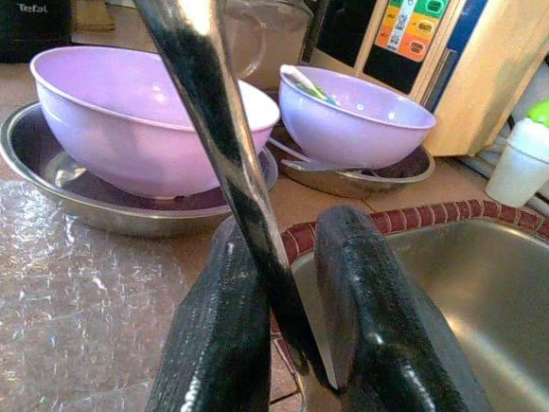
> Tell me how far into the scene the spot at (389, 221) sits, measured from the camera.
[a] 669 millimetres
[b] 68 millimetres
[c] 146 millimetres
[d] 313 millimetres
[d]
> Estimate the distance from the camera to the spot at (473, 40).
[a] 171 millimetres
[b] 333 millimetres
[b]
> When you look at this picture and think about how far things are from the camera, which would you say is nearer, the spot at (367, 105) or the spot at (9, 313)?
[a] the spot at (367, 105)
[b] the spot at (9, 313)
[b]
